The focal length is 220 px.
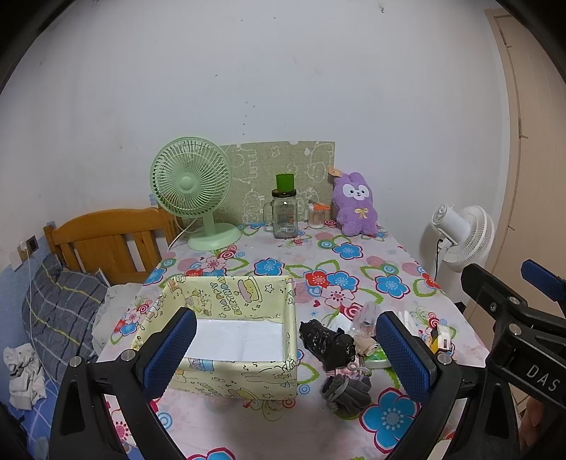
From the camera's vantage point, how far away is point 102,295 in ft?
2.17

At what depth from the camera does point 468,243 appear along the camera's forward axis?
60.6 cm

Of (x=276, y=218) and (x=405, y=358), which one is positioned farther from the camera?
(x=276, y=218)

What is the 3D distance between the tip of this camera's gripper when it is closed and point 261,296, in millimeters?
207

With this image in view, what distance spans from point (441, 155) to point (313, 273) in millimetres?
766

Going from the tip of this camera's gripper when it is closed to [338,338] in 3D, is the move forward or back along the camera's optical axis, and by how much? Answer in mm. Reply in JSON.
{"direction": "forward", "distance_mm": 134}

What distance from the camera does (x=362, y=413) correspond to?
20.6cm

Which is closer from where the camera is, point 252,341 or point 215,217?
point 252,341

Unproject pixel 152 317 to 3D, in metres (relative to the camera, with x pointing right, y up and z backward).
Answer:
(-0.181, -0.097, -0.246)

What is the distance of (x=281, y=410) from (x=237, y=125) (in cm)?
74.1

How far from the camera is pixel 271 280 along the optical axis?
0.32m

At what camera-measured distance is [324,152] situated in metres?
0.68

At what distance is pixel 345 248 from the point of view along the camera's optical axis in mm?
590

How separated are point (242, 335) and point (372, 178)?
685 mm

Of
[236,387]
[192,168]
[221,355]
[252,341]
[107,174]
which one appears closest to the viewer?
[236,387]

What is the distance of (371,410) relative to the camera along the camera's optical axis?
20.7cm

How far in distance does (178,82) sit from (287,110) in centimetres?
40.3

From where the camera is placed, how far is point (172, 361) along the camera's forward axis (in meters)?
0.08

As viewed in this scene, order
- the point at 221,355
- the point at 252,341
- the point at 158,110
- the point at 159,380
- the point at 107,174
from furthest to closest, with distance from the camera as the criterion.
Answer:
1. the point at 107,174
2. the point at 158,110
3. the point at 252,341
4. the point at 221,355
5. the point at 159,380

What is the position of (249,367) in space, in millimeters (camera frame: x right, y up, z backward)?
(-35, -117, -187)

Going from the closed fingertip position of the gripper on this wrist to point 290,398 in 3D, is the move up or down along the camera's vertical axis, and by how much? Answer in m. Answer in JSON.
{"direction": "down", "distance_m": 0.155}

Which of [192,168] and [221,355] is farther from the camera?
[192,168]

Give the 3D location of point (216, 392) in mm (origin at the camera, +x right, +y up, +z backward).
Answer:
(-87, -185, -221)

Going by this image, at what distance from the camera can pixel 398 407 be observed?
20.1 cm

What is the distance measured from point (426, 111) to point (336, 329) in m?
0.86

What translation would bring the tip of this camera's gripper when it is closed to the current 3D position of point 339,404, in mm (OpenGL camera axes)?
(65, -155, -76)

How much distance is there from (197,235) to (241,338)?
0.43 m
